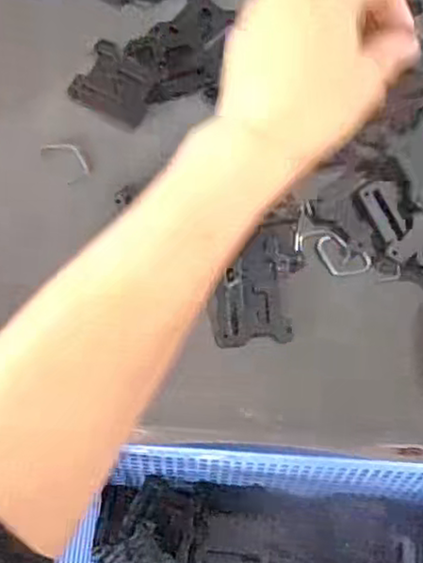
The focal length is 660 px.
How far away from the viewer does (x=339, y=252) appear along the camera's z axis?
39.7 centimetres

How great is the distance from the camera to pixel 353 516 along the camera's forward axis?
44.6 cm

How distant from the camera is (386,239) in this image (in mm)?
394

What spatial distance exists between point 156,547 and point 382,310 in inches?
9.00

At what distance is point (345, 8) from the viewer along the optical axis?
11.89 inches

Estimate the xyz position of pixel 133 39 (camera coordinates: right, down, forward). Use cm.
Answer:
(-4.8, -14.9, 45.4)

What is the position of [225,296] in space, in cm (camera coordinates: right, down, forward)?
(0.9, 1.1, 38.5)

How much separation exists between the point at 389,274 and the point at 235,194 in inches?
5.83

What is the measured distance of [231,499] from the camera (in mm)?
451

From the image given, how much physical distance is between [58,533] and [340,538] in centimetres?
25.5

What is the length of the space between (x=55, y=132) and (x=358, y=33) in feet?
0.674

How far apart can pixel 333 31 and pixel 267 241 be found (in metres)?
0.127

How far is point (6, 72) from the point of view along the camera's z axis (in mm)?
451

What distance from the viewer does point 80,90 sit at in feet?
1.459

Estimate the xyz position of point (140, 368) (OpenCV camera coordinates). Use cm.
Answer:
(-2.9, 3.8, 27.4)

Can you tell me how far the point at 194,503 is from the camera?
1.481 ft

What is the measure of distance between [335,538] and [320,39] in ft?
1.051

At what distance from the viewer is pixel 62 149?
0.431 m
